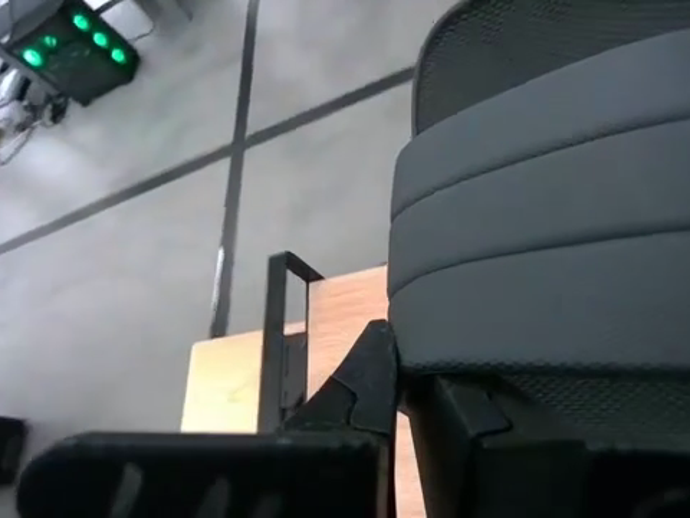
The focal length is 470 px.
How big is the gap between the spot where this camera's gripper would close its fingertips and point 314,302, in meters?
0.288

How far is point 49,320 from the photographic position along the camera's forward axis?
2029 mm

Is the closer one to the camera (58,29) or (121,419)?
(121,419)

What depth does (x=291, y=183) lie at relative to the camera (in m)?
1.692

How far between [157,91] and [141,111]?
5.21 inches

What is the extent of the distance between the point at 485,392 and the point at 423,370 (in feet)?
0.039

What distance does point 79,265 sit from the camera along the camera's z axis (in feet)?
6.862

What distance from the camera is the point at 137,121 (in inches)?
93.39

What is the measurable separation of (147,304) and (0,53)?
1.843 meters

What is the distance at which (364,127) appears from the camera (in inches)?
64.71

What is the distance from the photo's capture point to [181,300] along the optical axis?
171.3cm

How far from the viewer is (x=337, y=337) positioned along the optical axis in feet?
1.215

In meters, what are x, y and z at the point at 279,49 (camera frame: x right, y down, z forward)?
(-0.290, -0.927, 2.065)

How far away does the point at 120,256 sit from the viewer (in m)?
1.986

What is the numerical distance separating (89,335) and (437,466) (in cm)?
209.6

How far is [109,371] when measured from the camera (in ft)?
5.659

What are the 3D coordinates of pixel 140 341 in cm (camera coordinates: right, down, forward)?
(-76.1, 30.7, 172.0)

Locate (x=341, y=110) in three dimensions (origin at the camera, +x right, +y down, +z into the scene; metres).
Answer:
(-0.014, -0.551, 1.728)

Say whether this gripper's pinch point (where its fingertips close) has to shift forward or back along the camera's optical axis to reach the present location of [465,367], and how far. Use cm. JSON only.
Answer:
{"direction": "back", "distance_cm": 3.2}

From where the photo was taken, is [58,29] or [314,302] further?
[58,29]

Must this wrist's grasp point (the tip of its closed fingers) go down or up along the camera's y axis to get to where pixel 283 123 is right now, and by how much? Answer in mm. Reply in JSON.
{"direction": "up", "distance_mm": 559}

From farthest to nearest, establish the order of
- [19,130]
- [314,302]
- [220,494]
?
[19,130] > [314,302] > [220,494]

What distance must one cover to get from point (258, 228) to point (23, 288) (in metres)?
1.363

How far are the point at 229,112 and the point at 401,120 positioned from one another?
0.862 m

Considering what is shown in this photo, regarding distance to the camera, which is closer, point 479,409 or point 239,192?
point 479,409

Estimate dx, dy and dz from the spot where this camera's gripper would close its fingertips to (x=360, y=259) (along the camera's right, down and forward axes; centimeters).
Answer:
(3.6, -1.8, 132.0)

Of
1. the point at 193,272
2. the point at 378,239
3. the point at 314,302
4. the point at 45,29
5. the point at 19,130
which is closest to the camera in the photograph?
the point at 314,302
